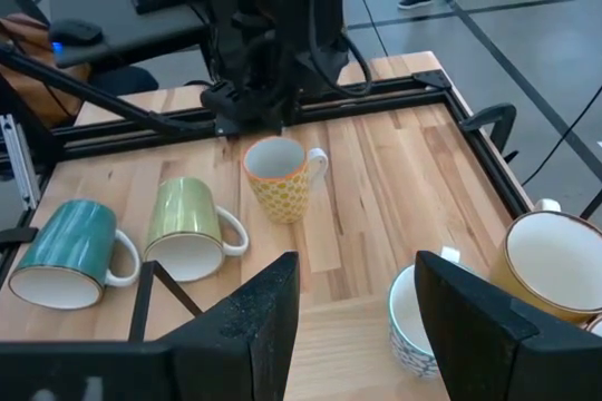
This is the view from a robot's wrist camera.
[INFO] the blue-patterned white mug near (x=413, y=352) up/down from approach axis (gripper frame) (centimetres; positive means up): -16.1
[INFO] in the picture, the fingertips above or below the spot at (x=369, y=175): below
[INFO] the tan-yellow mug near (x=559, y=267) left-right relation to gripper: right
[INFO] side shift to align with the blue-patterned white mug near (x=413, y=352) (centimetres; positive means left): -5.9
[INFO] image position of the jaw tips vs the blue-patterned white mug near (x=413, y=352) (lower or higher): higher
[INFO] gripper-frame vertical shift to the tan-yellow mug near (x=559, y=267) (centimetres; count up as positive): -9.9
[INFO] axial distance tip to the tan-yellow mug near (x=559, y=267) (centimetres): 16.2
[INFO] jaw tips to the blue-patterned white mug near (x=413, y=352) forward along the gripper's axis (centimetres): 13.5
